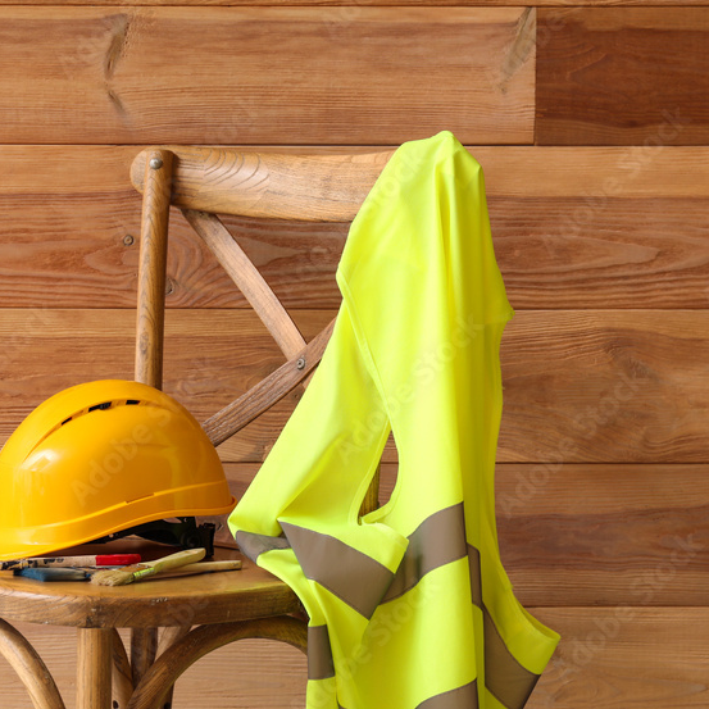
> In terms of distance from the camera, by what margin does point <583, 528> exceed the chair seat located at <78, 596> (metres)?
Roughly 0.63 m.
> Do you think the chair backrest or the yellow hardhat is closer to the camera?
The yellow hardhat sits closer.
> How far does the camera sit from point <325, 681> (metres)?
Approximately 1.17 m.
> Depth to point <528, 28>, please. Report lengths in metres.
Its depth is about 1.69 m.
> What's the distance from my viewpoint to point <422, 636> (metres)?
The depth is 1.18 m.
